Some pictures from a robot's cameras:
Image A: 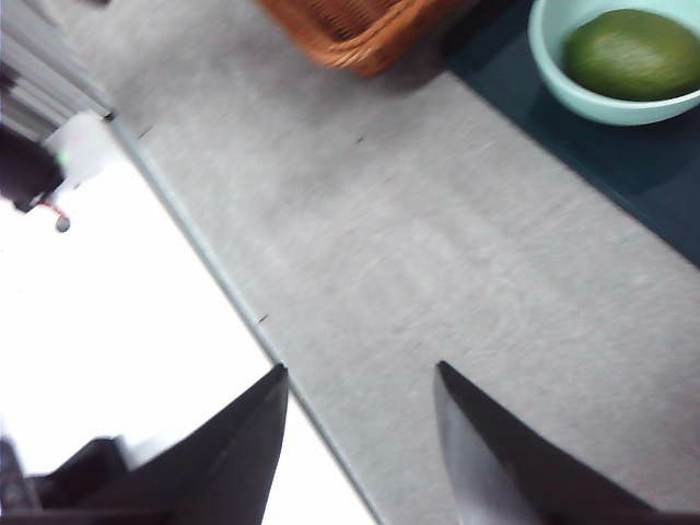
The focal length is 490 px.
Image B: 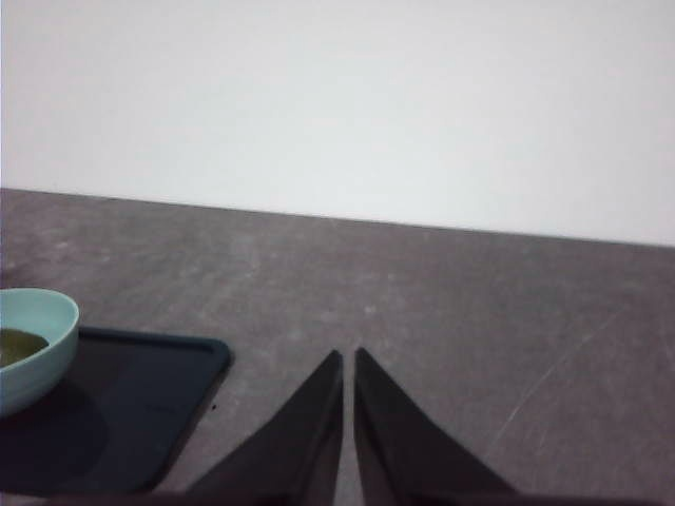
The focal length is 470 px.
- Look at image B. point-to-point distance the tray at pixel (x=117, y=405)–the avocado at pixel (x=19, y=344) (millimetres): 77
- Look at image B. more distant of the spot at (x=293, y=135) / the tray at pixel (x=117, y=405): spot at (x=293, y=135)
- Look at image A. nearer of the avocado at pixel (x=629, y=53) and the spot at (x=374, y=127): avocado at pixel (x=629, y=53)
